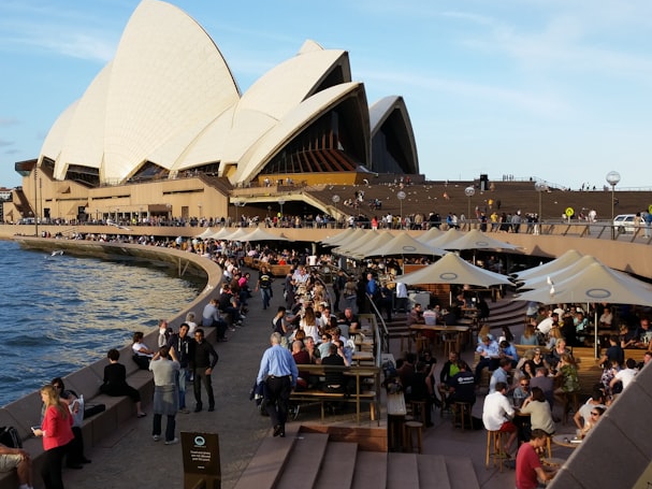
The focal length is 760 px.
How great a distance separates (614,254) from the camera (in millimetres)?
18290

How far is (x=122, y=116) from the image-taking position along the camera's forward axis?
2624 inches

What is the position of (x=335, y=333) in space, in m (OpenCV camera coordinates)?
(0.11, 1.13, 9.70)

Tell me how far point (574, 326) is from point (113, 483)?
894 centimetres

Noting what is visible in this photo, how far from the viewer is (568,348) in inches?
430

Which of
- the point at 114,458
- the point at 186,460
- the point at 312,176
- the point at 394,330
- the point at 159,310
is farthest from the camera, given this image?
the point at 312,176

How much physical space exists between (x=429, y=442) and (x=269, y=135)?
45838 millimetres

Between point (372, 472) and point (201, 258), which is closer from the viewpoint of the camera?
point (372, 472)

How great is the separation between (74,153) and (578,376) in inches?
2876

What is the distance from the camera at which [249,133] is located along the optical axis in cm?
5627

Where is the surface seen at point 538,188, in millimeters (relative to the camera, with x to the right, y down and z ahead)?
(12276, -3254, 45939)

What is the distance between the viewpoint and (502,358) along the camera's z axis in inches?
414

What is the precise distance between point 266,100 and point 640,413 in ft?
183

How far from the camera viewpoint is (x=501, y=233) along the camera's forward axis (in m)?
26.9

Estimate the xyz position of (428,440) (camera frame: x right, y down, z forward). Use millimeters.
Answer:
(1146, 2219, 8806)

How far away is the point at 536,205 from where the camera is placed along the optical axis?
4123 centimetres

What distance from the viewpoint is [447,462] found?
25.9 feet

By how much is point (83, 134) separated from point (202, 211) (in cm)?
2812

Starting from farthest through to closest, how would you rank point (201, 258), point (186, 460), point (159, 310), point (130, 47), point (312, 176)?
point (130, 47), point (312, 176), point (201, 258), point (159, 310), point (186, 460)

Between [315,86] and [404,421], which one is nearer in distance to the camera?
[404,421]

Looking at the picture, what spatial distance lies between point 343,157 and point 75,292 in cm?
2605

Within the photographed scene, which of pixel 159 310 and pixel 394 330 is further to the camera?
pixel 159 310

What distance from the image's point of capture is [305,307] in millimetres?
12223
